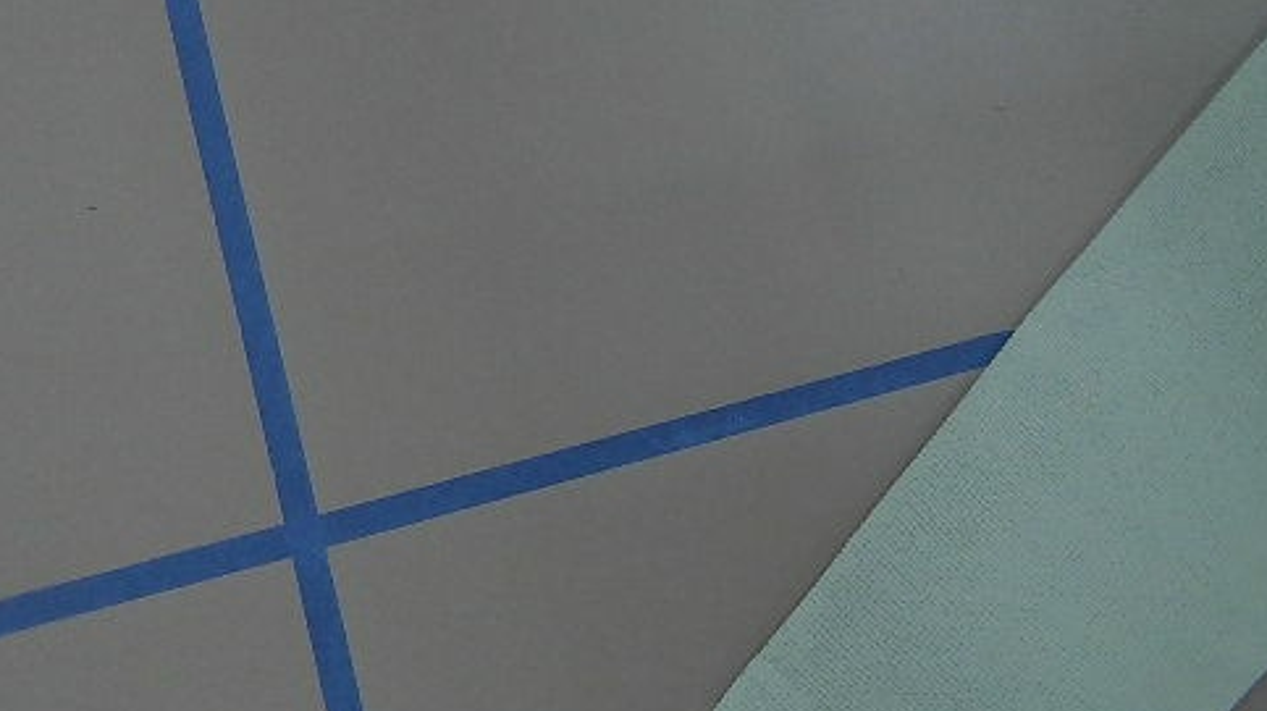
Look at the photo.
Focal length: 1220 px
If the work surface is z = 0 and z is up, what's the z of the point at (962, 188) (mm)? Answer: 0
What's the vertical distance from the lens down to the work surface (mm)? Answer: 382
